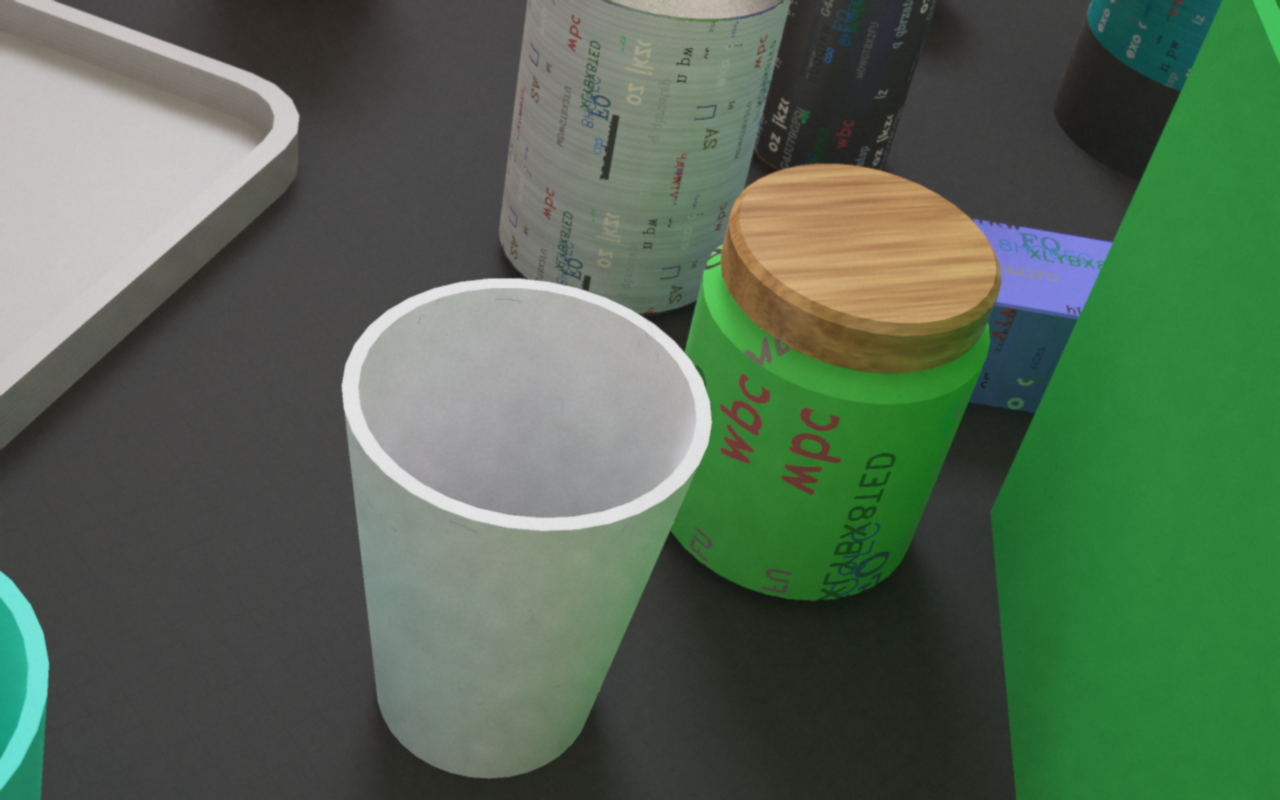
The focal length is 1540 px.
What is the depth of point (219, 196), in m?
0.46
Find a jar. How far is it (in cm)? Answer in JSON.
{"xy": [831, 375], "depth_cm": 35.0}
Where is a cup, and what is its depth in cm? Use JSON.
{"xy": [512, 440], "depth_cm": 35.2}
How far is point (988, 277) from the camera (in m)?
0.36
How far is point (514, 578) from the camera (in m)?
0.29
